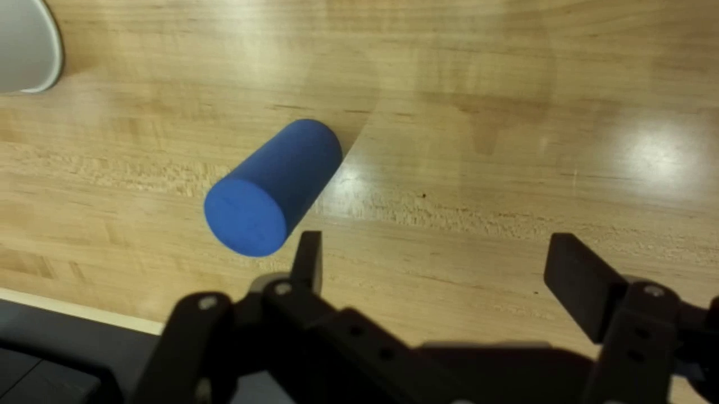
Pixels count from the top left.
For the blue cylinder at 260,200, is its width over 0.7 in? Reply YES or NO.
YES
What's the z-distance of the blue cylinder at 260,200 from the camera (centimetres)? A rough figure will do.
approx. 16 cm
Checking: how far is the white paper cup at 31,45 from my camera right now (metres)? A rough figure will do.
approx. 0.23 m
